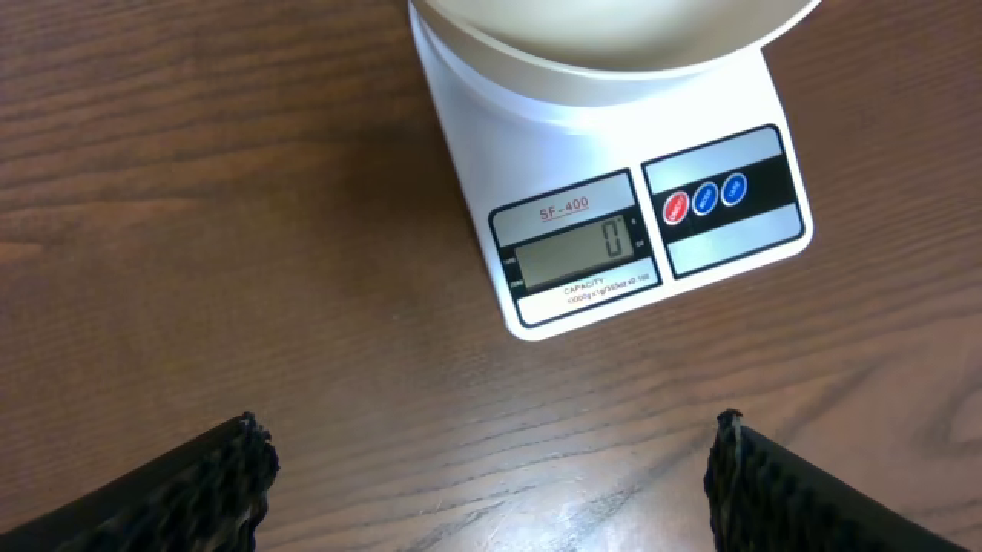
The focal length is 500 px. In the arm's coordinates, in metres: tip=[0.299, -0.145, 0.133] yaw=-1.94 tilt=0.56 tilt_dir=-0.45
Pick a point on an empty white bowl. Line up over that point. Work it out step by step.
Empty white bowl: at (614, 39)
Where the gripper would land: (477, 379)
Error right in the image ≈ 0.055 m
Error up in the image ≈ 0.144 m
Image right, in the arm's axes = (cos(yaw), sin(yaw)) = (cos(-1.94), sin(-1.94)) = (-0.361, -0.933)
Image up, in the arm's axes = (-sin(yaw), cos(yaw)) = (0.933, -0.361)
Move = error right × image right + error up × image up = 0.055 × (-0.361, -0.933) + 0.144 × (0.933, -0.361) = (0.114, -0.103) m
New position = tip + move = (0.299, -0.145) + (0.114, -0.103) = (0.413, -0.248) m
Length of the move = √(0.114² + (-0.103)²) = 0.154 m
Already lined up (within 0.02 m)? 0.154 ≥ 0.02, so no
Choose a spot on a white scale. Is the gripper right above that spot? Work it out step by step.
White scale: at (614, 229)
Where the gripper would land: (477, 379)
Error right in the image ≈ 0.060 m
Error up in the image ≈ 0.068 m
Image right, in the arm's axes = (cos(yaw), sin(yaw)) = (cos(-1.94), sin(-1.94)) = (-0.361, -0.933)
Image up, in the arm's axes = (-sin(yaw), cos(yaw)) = (0.933, -0.361)
Move = error right × image right + error up × image up = 0.060 × (-0.361, -0.933) + 0.068 × (0.933, -0.361) = (0.042, -0.081) m
New position = tip + move = (0.299, -0.145) + (0.042, -0.081) = (0.341, -0.226) m
Length of the move = √(0.042² + (-0.081)²) = 0.091 m
Lined up (within 0.02 m)? 0.091 ≥ 0.02, so no
